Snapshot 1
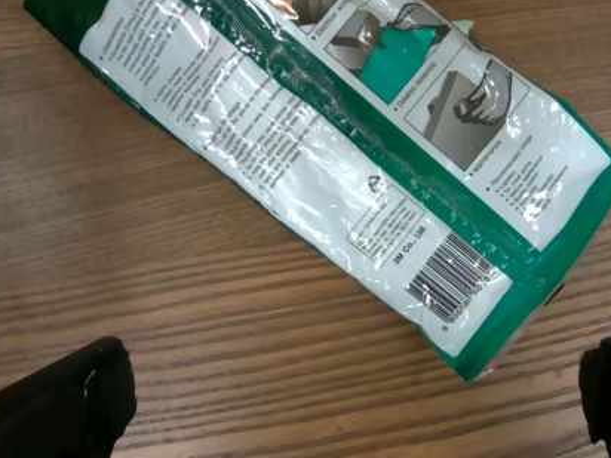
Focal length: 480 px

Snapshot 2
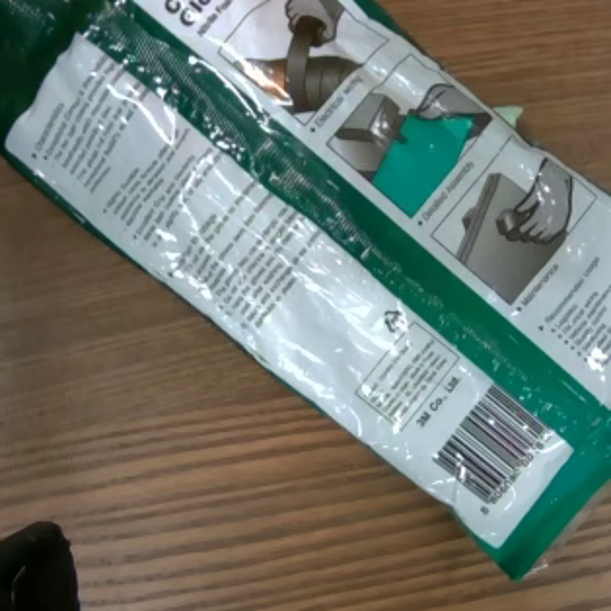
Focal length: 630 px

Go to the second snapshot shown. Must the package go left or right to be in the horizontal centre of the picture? left
